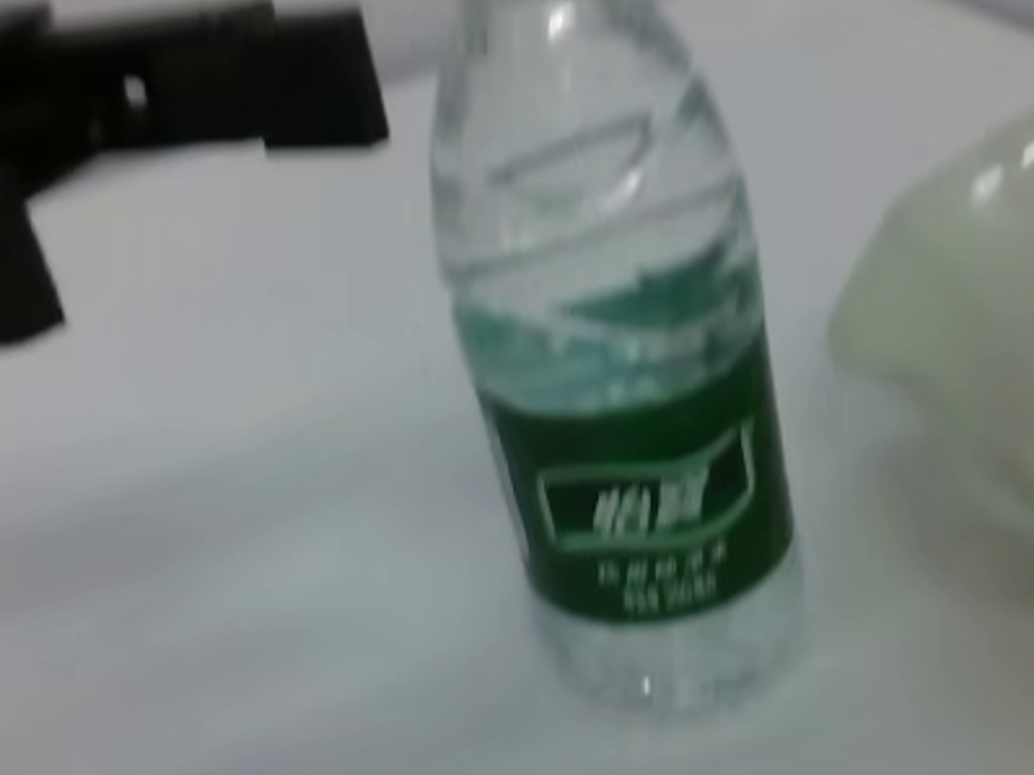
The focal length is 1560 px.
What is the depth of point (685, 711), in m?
0.332
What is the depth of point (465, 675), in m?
0.359
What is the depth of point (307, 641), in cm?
37.8
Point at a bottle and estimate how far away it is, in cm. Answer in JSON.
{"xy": [636, 384], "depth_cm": 28.5}
